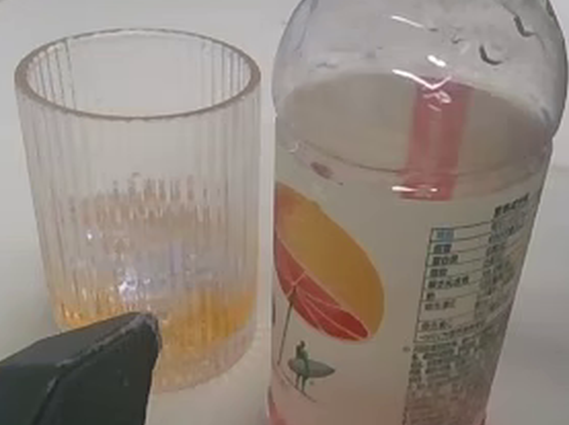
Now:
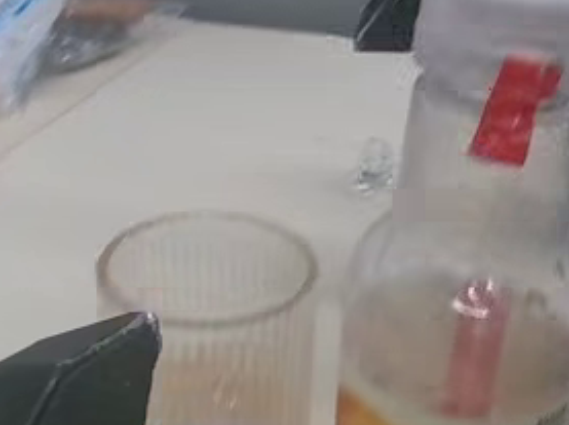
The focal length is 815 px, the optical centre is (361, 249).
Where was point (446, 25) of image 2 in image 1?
out of view
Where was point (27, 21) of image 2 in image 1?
out of view
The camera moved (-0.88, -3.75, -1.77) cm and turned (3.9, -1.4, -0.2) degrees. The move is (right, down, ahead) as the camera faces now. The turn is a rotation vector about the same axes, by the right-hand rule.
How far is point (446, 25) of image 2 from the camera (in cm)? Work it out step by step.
In image 1: out of view, so can't triangulate
Depth by eye ≈ 16.3 cm
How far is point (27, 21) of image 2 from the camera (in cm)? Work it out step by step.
In image 1: out of view, so can't triangulate
Depth by eye ≈ 55.3 cm
